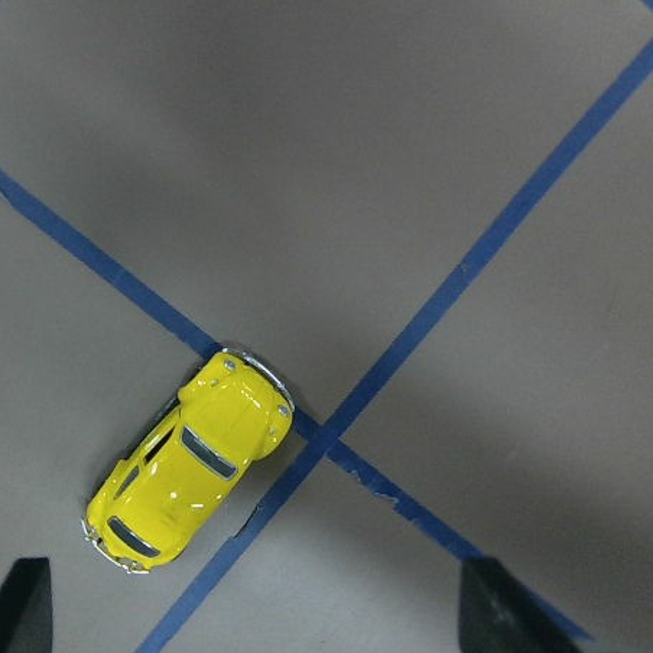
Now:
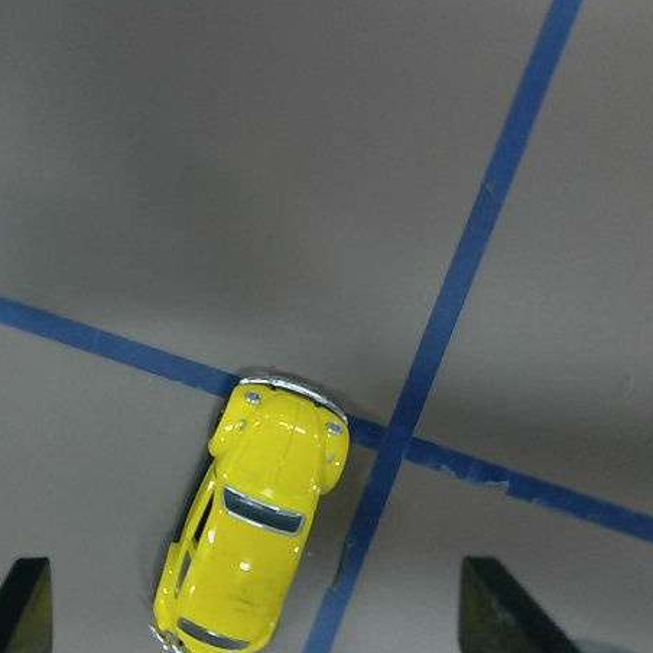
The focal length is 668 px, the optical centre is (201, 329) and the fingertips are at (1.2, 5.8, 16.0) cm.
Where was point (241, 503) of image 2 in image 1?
[194, 442]
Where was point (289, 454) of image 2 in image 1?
[242, 418]
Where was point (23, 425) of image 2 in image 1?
[33, 324]
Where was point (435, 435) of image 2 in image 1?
[356, 444]
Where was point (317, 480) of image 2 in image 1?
[256, 446]
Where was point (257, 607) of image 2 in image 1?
[179, 525]
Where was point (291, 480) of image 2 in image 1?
[236, 438]
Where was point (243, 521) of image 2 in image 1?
[191, 455]
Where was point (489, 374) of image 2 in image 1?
[415, 409]
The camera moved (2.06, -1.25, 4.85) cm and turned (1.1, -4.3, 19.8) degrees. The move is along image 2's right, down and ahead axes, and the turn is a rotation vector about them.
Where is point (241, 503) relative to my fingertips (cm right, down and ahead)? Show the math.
Match in image 1: (194, 442)
Lens distortion: small
Corrected for the turn = (194, 442) rotated by (-1.1, 4.3, -19.8) degrees = (285, 443)
Shift in y = 443 − 503 = -60 px
Pixels from centre = 443 − 329 = 114 px
Depth = (focal length × move down − pixels from centre × move ahead) ÷ shift = (668 × (-1.25) − 114 × 4.85) ÷ (-60) = (-835 − 552.9) ÷ (-60) = -1387.9 ÷ (-60) = 23.1 cm
Right of the camera = (x − centre x) × depth ÷ focal length = (241 − 201) × 23.1 ÷ 668 = 1.4 cm
Down from the camera = (y − centre y) × depth ÷ focal length = (503 − 329) × 23.1 ÷ 668 = 6.0 cm
From the fingertips = (right, down, depth) − fingertips = (1.4, 6.0, 23.1) − (1.2, 5.8, 16.0) = (0.2, 0.2, 7.1) cm
Is that point where the fingertips would close? no
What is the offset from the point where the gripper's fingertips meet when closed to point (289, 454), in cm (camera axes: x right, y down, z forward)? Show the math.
Match in image 1: (242, 418)
Lens distortion: small
Corrected for the turn = (242, 418) rotated by (-1.1, 4.3, -19.8) degrees = (322, 404)
Shift in y = 404 − 454 = -50 px
Pixels from centre = 404 − 329 = 75 px
Depth = (focal length × move down − pixels from centre × move ahead) ÷ shift = (668 × (-1.25) − 75 × 4.85) ÷ (-50) = (-835 − 363.75) ÷ (-50) = -1198.75 ÷ (-50) = 24.0 cm
Right of the camera = (x − centre x) × depth ÷ focal length = (289 − 201) × 24.0 ÷ 668 = 3.2 cm
Down from the camera = (y − centre y) × depth ÷ focal length = (454 − 329) × 24.0 ÷ 668 = 4.5 cm
From the fingertips = (right, down, depth) − fingertips = (3.2, 4.5, 24.0) − (1.2, 5.8, 16.0) = (2.0, -1.3, 8.0) cm
Is that point where the fingertips would close? no
